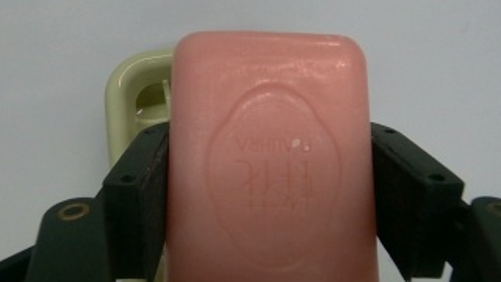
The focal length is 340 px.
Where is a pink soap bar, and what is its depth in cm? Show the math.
Location: (270, 234)
Opposite edges: (169, 173), (371, 173)
Span in the image = 371 - 169 = 202 px
True span ≈ 4.9 cm
Distance from the camera = focal length * true span / span in the image = 340 * 4.9 / 202 = 8.2 cm
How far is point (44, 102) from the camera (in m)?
0.172
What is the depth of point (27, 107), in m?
0.171
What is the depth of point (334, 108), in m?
0.082
